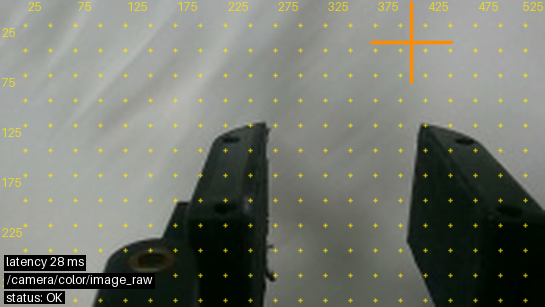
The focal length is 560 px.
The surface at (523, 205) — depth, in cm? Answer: 7.5 cm.
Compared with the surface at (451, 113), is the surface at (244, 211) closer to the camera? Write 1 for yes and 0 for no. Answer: 1
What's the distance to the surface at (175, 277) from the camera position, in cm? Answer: 6.7 cm.
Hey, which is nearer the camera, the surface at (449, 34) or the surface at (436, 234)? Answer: The surface at (436, 234).
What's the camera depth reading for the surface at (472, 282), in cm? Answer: 7.6 cm.
